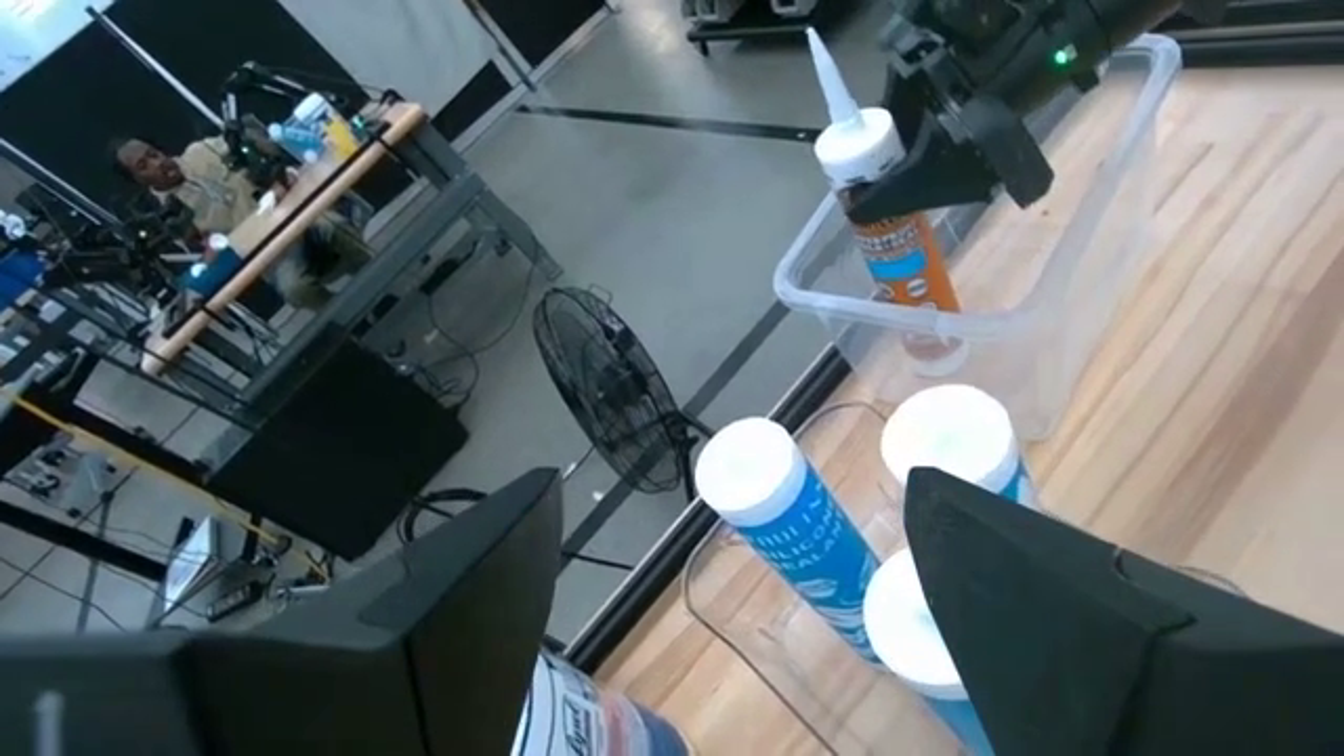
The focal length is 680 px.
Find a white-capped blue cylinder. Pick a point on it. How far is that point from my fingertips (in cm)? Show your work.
Where the fingertips would meet: at (740, 503), depth ≈ 11.0 cm
White-capped blue cylinder: at (759, 481), depth ≈ 29.0 cm
Forward = object depth - fingertip depth = 29.0 - 11.0 = 18.0 cm
Right of the fingertips ≈ 2.5 cm
Down from the fingertips ≈ 2.2 cm
Total distance = √(forward² + right² + down²) = √(18.0² + 2.5² + 2.2²) = 18.3 cm
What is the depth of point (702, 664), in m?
0.50
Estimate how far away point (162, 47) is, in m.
3.54
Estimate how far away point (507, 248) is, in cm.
299.6
